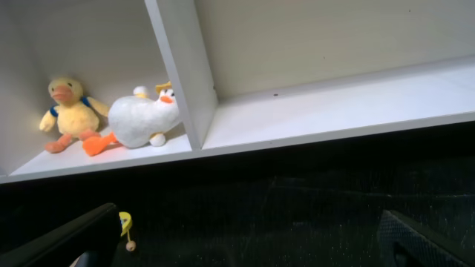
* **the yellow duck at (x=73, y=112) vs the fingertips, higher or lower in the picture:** higher
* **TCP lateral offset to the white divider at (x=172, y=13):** 3.2 inches left
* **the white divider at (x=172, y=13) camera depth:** 11.5 inches
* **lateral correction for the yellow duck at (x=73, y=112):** left
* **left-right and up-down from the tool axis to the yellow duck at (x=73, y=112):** 11.7 inches left and 3.5 inches down
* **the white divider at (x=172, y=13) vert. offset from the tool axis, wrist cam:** 2.7 inches up
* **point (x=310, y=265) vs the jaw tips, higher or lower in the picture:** lower
